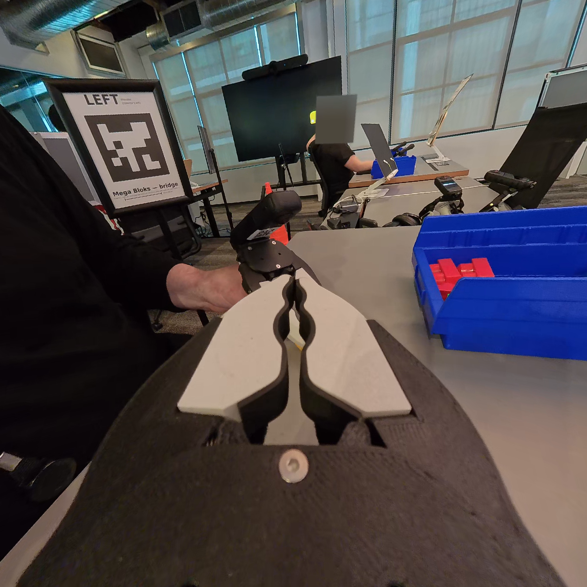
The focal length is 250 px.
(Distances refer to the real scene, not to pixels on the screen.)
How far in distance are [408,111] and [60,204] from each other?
5259 mm

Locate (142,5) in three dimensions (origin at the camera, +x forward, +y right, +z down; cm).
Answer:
(366.3, -224.9, -428.1)

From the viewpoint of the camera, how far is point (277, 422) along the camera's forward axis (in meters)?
0.24

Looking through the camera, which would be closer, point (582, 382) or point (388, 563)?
point (388, 563)

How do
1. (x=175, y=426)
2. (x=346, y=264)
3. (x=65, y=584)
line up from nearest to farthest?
(x=65, y=584), (x=175, y=426), (x=346, y=264)

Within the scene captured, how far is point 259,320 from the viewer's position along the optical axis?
9.5 centimetres

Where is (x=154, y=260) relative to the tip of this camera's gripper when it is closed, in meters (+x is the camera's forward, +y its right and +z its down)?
(0.267, -0.233, -0.047)

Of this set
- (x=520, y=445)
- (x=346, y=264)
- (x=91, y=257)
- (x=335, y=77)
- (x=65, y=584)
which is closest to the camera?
(x=65, y=584)

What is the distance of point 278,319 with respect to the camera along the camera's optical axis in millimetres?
96

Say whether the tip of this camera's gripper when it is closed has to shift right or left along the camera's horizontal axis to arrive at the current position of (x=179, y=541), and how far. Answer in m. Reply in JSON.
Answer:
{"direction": "left", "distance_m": 0.019}

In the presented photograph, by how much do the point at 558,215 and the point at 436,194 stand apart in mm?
1087

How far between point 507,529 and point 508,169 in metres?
1.57

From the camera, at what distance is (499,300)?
0.761ft

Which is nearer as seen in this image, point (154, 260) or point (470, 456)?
point (470, 456)

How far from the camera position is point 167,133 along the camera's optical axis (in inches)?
28.01

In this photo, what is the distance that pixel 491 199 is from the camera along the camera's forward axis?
1.07m

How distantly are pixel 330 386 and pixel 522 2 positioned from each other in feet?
18.89

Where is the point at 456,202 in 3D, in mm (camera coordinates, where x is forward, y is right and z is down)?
(785, 519, -289)

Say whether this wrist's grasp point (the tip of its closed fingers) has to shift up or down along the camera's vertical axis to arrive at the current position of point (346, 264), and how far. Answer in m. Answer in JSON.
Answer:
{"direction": "up", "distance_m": 0.054}

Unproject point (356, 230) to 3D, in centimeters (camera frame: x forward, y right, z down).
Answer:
(70.8, 18.0, -18.2)

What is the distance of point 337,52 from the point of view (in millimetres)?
3842

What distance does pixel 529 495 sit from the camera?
16.9 centimetres

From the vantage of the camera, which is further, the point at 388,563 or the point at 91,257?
the point at 91,257

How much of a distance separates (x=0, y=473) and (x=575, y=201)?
174.71 inches

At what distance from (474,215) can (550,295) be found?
8.06 inches

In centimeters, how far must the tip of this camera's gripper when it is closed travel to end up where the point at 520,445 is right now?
22.6

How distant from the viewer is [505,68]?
3.54 metres
